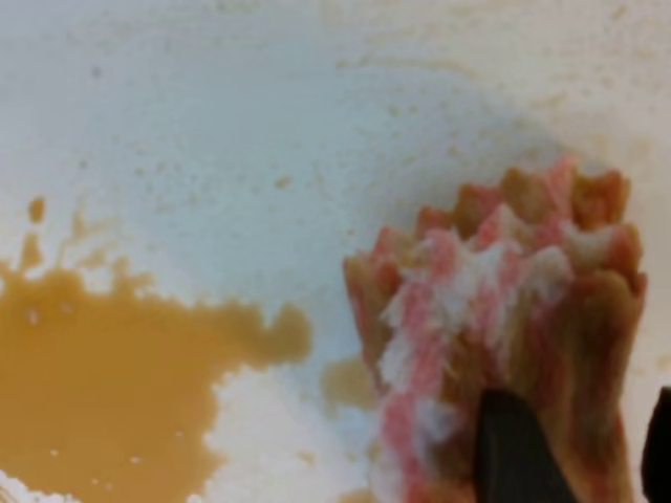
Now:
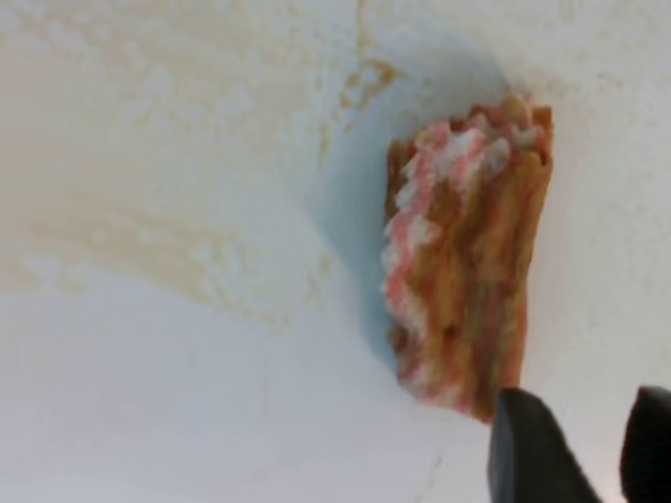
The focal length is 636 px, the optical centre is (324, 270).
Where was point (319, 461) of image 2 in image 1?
out of view
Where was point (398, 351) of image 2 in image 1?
out of view
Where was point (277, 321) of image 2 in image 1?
out of view
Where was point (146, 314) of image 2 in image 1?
out of view
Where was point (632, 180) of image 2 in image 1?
out of view
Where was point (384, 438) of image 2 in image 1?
out of view
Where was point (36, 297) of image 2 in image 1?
out of view
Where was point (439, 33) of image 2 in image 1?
out of view
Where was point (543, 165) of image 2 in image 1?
moved
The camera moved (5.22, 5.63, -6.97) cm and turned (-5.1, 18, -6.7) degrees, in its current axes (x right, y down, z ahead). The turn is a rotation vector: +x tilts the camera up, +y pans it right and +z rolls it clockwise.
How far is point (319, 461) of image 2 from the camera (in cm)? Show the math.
Match in image 1: out of view, so can't triangulate
Depth ≈ 26.2 cm
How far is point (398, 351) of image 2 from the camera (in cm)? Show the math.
Match in image 1: out of view, so can't triangulate
Depth ≈ 24.7 cm
